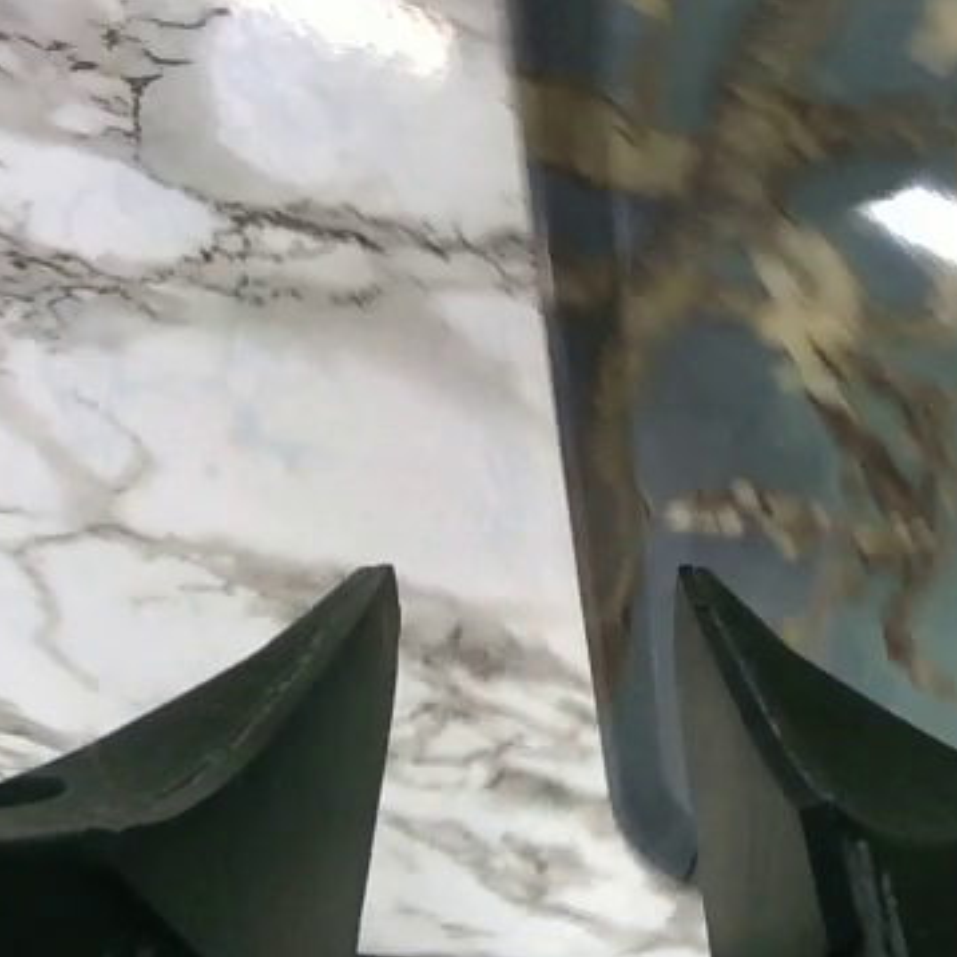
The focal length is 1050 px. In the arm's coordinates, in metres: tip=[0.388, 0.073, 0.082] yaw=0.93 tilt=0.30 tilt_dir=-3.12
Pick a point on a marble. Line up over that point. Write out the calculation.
Marble: pixel (126, 314)
Where the gripper would land: (608, 348)
Error right in the image ≈ -0.104 m
Error up in the image ≈ -0.003 m
Image right, in the arm's axes = (cos(yaw), sin(yaw)) = (cos(0.93), sin(0.93)) = (0.598, 0.802)
Image up, in the arm's axes = (-sin(yaw), cos(yaw)) = (-0.802, 0.598)
Move = error right × image right + error up × image up = -0.104 × (0.598, 0.802) + (-0.003) × (-0.802, 0.598) = (-0.060, -0.085) m
Goal = tip + move = (0.388, 0.073) + (-0.060, -0.085) = (0.328, -0.012) m
Distance to move = √((-0.060)² + (-0.085)²) = 0.104 m
Lined up before the move (within 0.02 m)? 0.104 ≥ 0.02, so no
